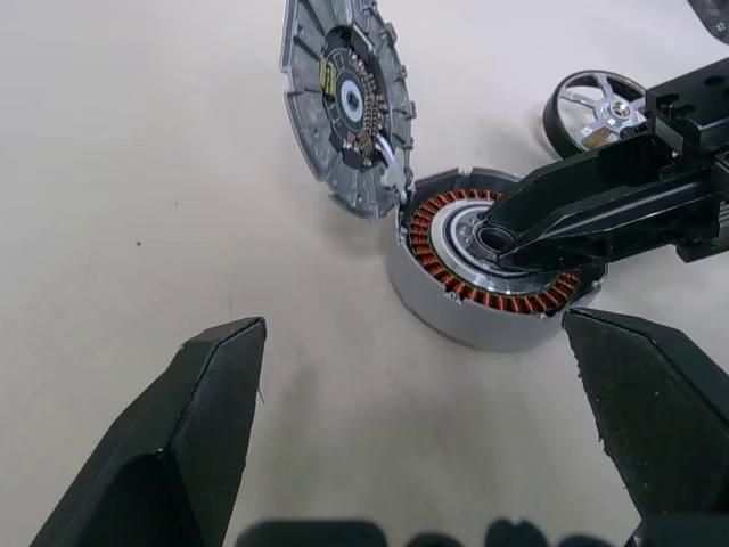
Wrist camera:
Query: Based on this photo, what's the distance between the point at (295, 116) and the point at (327, 127) in m? Digits only.
Result: 0.017
Query: does the point at (295, 116) exceed 0.051 m in distance from the camera
Reply YES or NO.
Result: YES
Query: What's the as-the-crow-flies distance from the point at (623, 120) to the point at (529, 189) in m? Digits only.
Result: 0.117
Query: quick check: the point at (680, 381) or the point at (327, 127) closer to cam?
Result: point at (680, 381)
Query: Which is the more distant of the point at (599, 376) and the point at (464, 238)?
Result: point at (464, 238)
Query: Range to the point at (623, 120) in m? Digits only.
Result: 0.244
